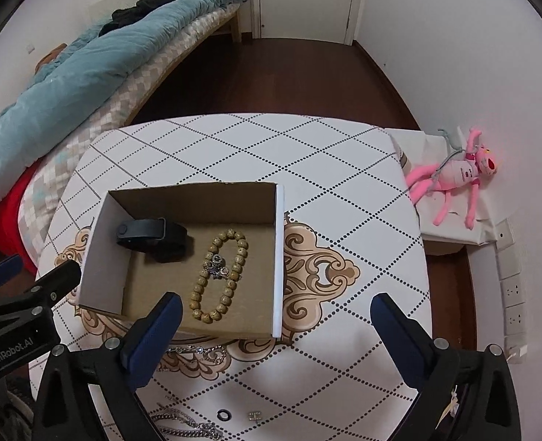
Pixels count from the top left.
**Where in the image do you see the pink plush toy, and how far from the camera (in millimetres)? Not visible? Then just say "null".**
[457, 174], 515 mm

**Point to the open cardboard box. Not visible? Then just say "null".**
[277, 259]

**Between the point at [188, 82] and the small metal charm at pixel [255, 416], what's closest to the camera? Not visible? Then just say "null".**
small metal charm at pixel [255, 416]

